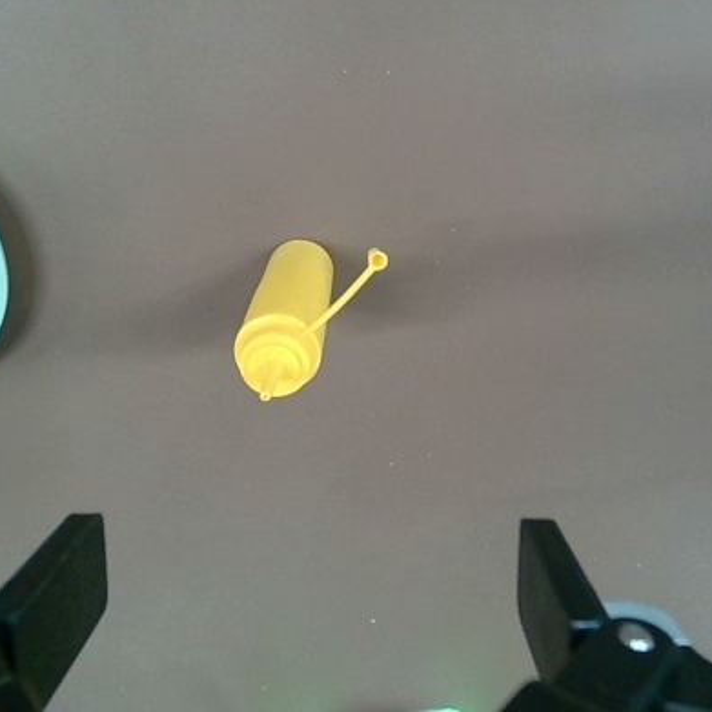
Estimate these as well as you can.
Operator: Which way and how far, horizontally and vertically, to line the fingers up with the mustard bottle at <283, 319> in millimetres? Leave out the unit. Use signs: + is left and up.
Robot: (31, 12)
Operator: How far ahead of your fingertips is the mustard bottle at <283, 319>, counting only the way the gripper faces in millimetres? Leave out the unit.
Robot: 219
